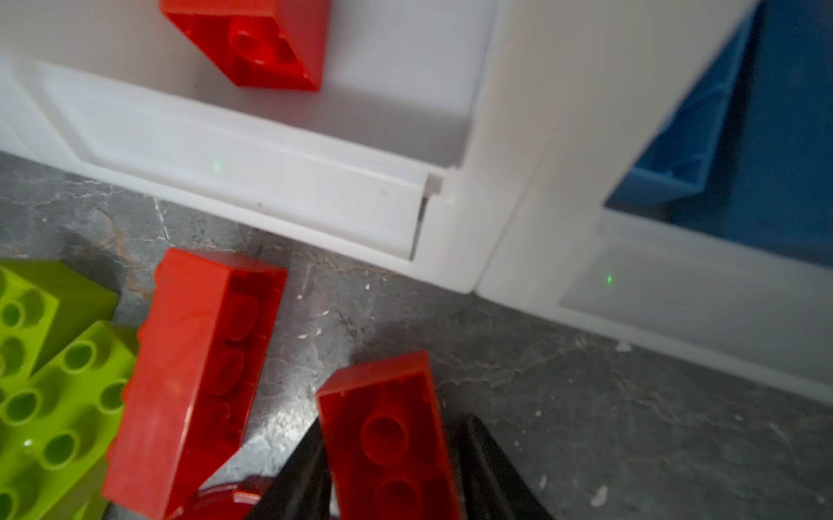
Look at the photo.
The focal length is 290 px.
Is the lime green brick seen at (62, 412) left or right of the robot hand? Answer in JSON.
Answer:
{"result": "left"}
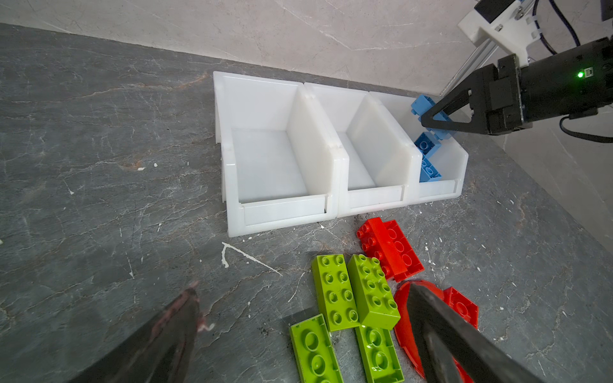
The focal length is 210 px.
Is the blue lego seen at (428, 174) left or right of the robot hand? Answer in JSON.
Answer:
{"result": "right"}
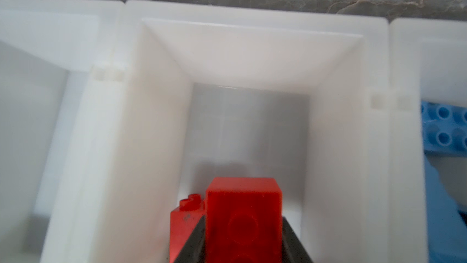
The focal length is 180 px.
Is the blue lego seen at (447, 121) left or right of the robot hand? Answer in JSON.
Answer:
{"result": "right"}
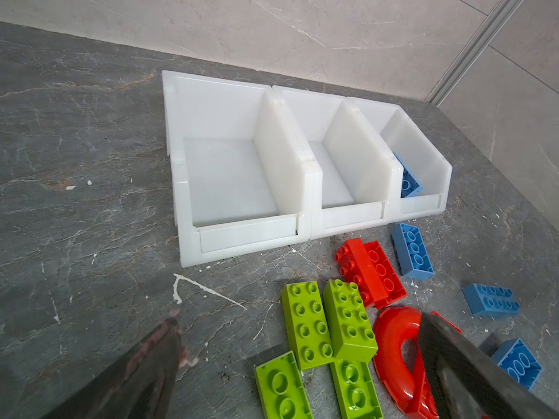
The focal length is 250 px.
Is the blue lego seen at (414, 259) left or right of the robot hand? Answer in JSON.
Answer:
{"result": "right"}
